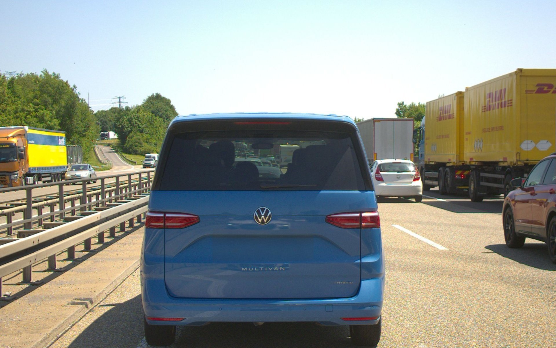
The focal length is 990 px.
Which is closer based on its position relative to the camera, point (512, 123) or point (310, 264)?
point (310, 264)

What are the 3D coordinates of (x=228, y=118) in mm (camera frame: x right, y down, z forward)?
(-359, -388, 7500)

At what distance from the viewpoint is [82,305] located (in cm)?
986

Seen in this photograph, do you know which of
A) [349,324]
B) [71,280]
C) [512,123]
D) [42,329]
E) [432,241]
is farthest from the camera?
[512,123]

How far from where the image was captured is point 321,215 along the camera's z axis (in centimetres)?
721

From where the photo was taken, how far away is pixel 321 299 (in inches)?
283

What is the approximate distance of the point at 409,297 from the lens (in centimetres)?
1097

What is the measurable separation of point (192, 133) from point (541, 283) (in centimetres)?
659

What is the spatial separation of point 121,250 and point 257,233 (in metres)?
8.91

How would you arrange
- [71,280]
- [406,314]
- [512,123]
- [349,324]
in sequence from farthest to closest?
[512,123], [71,280], [406,314], [349,324]

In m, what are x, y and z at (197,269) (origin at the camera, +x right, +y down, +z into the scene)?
(-0.58, 0.72, 7.22)

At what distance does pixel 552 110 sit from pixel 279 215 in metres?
22.7

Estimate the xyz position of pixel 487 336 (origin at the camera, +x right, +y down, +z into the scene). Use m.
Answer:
(1.84, 1.43, 8.60)

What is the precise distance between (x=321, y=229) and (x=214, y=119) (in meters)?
1.20

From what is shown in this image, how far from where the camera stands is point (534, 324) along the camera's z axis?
9.17 m

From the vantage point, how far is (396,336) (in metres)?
8.56

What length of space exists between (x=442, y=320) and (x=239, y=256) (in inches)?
117

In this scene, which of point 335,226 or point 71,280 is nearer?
point 335,226

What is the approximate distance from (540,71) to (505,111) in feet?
9.13

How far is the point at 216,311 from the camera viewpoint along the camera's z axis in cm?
709

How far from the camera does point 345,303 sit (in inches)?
283

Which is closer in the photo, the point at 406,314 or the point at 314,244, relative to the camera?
the point at 314,244

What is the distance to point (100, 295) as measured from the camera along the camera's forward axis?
10.8 metres
